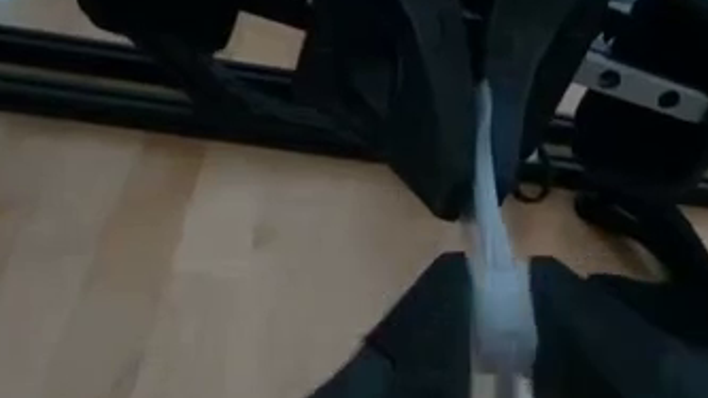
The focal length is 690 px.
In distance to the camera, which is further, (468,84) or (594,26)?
(594,26)

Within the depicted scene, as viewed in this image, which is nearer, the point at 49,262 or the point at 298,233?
the point at 49,262

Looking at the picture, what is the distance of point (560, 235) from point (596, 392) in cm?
43.2

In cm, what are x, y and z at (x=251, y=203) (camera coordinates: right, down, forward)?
(-6.5, 0.2, 45.9)

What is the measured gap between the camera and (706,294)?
395mm

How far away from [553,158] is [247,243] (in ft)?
0.78

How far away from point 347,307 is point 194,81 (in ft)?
0.60

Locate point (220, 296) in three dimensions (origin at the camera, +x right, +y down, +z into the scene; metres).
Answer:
(-0.074, 0.055, 0.403)

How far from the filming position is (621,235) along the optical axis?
0.49 metres

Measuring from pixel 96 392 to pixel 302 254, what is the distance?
0.14 m

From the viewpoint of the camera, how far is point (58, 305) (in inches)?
15.16

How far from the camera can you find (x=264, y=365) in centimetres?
37.6

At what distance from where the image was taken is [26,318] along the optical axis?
37.7 centimetres

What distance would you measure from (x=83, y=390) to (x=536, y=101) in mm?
280

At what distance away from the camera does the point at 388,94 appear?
0.17m

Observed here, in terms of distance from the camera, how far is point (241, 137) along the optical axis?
0.49 meters

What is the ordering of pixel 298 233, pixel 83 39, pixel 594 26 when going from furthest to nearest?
pixel 83 39 > pixel 298 233 > pixel 594 26

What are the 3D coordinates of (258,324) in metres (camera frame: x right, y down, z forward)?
(-0.052, 0.069, 0.394)

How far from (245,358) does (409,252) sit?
0.13 m

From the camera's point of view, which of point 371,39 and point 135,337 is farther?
point 135,337

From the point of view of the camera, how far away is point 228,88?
18.71 inches

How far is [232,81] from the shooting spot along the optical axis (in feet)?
1.57

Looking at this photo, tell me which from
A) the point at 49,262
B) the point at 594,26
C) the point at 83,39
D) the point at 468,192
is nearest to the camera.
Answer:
the point at 468,192
